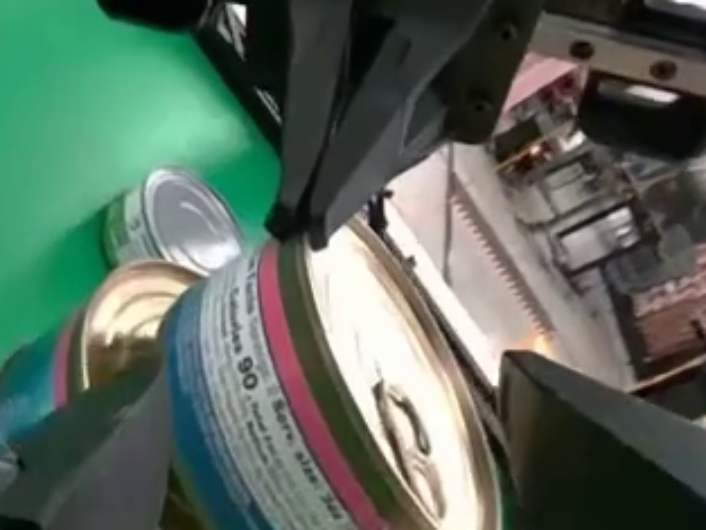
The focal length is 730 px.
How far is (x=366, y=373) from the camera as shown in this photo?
155mm

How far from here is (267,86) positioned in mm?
204

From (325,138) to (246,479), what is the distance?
0.238ft

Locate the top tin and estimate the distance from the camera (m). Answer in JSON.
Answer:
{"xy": [314, 413], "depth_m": 0.138}

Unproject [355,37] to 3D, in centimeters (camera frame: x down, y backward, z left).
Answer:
(-5.5, -18.0, 0.0)

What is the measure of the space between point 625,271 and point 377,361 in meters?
5.07

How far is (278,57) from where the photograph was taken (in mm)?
196

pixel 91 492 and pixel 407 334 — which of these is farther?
pixel 407 334

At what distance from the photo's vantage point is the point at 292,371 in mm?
140

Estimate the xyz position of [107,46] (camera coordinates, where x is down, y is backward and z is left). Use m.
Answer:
(-0.141, -0.456, 0.159)

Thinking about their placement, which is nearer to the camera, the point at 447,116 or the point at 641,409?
the point at 641,409

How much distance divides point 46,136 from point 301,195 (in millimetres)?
263

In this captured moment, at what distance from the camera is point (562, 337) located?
15.832 feet

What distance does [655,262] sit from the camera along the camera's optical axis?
15.978 feet

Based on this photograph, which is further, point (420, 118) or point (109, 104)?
point (109, 104)

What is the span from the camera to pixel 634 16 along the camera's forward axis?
19.5 centimetres

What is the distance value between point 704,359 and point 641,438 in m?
4.35

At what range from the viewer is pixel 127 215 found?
359mm
